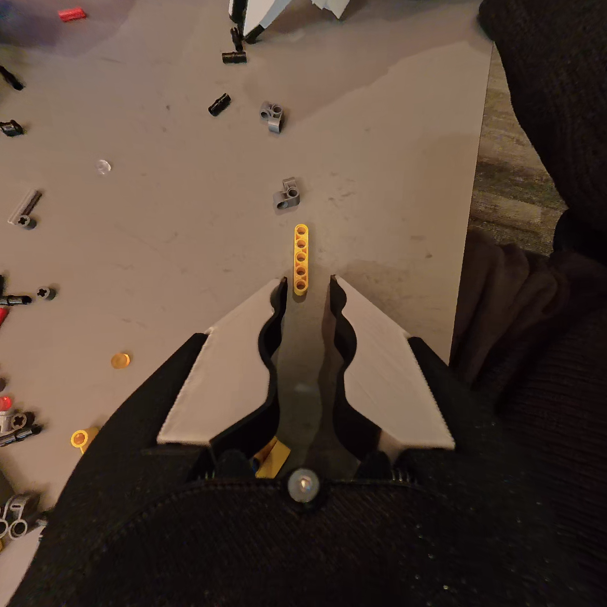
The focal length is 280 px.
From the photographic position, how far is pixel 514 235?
38.91 inches

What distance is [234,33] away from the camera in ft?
0.634

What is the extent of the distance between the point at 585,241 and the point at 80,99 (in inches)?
16.68

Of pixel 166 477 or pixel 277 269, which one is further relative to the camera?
pixel 277 269

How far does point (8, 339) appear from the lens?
5.71 inches

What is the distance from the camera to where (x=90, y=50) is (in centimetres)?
19.5

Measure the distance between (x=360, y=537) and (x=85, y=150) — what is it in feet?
0.769

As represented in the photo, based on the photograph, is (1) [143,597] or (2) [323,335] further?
(2) [323,335]

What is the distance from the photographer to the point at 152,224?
6.42 inches

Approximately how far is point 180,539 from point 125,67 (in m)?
0.264

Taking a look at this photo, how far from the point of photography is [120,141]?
6.97 inches

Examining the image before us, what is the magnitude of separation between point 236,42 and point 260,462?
10.24 inches

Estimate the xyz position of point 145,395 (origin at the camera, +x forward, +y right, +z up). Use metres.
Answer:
(0.074, -0.042, -0.025)

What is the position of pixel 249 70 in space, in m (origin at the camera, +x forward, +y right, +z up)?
(0.193, -0.036, 0.158)

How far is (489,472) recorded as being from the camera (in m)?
0.056

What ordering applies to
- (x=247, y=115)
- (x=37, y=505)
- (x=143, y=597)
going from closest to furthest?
(x=143, y=597) → (x=37, y=505) → (x=247, y=115)

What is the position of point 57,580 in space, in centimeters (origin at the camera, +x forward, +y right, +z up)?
(4.3, -3.9, -4.4)

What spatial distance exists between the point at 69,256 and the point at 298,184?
0.137 meters

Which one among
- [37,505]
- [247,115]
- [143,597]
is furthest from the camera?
[247,115]

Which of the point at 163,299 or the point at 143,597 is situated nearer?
the point at 143,597

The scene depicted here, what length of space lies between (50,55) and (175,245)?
16.8 cm

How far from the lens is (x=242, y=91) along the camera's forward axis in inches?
7.43

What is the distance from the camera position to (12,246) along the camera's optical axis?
6.22 inches
